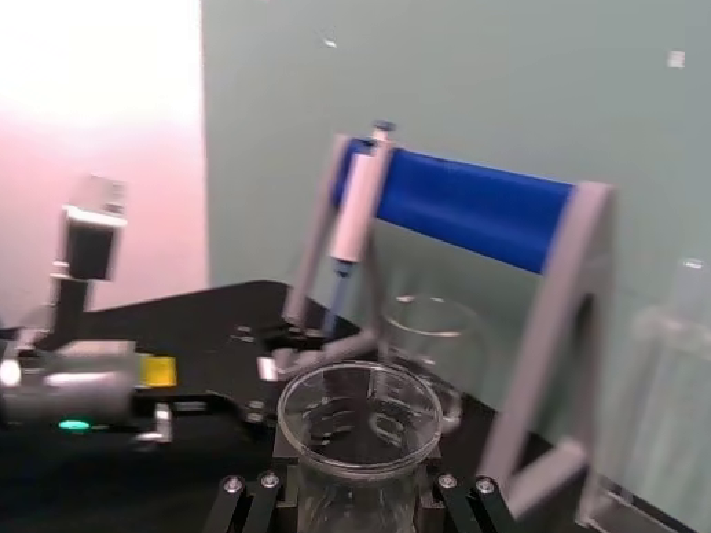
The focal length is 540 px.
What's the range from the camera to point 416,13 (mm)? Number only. 589
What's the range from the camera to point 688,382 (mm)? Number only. 429
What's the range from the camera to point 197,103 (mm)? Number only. 1010
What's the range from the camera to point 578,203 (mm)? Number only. 381
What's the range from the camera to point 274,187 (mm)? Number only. 878
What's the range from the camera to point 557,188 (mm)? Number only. 402
